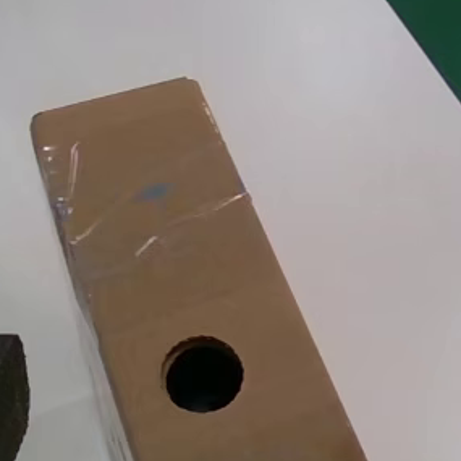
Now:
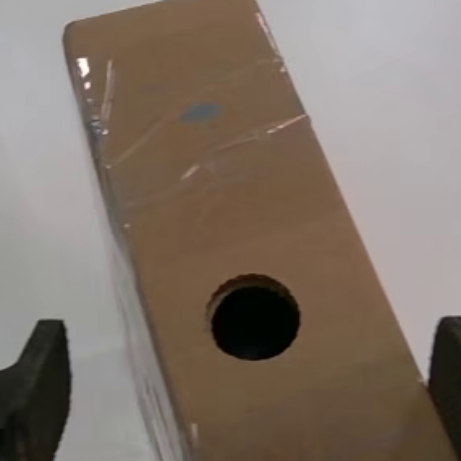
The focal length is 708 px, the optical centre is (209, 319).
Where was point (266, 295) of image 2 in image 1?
[213, 354]
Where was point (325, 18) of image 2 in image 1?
[282, 74]
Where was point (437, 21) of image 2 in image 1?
[387, 76]
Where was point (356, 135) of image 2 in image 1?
[313, 184]
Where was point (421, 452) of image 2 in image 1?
out of view
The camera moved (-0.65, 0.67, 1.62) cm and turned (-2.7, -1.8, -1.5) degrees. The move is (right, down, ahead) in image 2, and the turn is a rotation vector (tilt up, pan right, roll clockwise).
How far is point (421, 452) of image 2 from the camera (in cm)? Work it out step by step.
In image 1: out of view, so can't triangulate
Estimated depth ~ 13.3 cm
